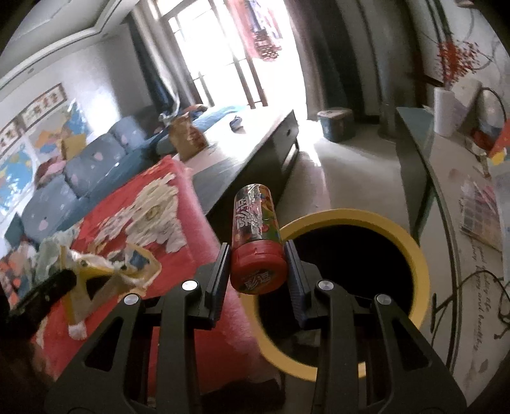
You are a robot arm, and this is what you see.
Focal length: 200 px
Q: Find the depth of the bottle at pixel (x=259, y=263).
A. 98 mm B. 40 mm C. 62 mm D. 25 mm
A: A
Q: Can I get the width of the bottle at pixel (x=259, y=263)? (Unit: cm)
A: 3.0 cm
